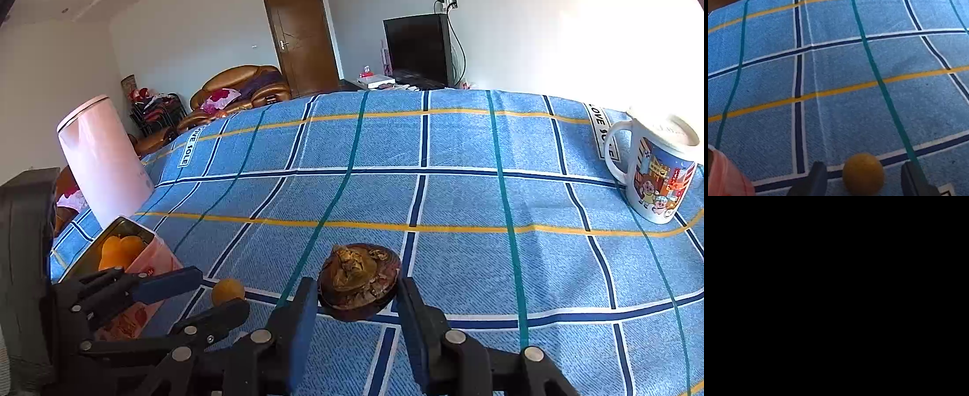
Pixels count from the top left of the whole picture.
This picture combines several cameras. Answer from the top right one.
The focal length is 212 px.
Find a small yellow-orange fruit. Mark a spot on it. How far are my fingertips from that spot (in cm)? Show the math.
Where the fingertips would meet: at (862, 169), depth ≈ 13.1 cm
Small yellow-orange fruit: at (862, 179), depth ≈ 11.7 cm
Forward = object depth - fingertip depth = 11.7 - 13.1 = -1.4 cm
Right of the fingertips ≈ 0.0 cm
Down from the fingertips ≈ 0.3 cm
Straight-line distance = √(forward² + right² + down²) = √((-1.4)² + 0.0² + 0.3²) = 1.4 cm
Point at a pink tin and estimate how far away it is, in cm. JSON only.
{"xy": [731, 182], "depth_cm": 10.0}
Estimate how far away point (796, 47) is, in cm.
23.5
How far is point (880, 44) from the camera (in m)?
0.241
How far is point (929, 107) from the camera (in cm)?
17.6
